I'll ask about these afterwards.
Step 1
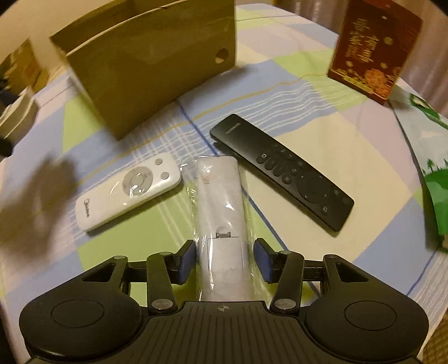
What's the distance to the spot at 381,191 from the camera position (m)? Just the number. 0.176
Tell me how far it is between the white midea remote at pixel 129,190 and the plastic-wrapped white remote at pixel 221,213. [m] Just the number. 0.089
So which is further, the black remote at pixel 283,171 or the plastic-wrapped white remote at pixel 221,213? black remote
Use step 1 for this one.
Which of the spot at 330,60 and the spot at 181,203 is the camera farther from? spot at 330,60
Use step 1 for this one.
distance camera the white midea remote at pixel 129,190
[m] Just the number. 0.172
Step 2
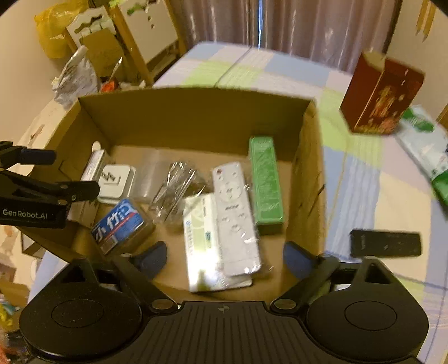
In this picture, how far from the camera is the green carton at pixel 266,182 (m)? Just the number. 0.233
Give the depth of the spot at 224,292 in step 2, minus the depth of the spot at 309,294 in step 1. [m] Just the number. 0.094
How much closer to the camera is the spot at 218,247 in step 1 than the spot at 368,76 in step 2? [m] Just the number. 0.099
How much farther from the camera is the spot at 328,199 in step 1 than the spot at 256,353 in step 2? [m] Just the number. 0.125
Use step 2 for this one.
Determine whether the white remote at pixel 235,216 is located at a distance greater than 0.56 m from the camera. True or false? false
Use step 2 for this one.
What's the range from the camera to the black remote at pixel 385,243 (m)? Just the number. 0.224
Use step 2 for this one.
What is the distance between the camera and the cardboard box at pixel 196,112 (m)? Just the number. 0.245
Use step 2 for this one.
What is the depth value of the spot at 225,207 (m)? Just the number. 0.242
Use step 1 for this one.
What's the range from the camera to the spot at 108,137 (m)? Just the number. 0.221
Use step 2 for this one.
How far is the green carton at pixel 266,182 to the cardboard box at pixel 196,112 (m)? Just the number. 0.121
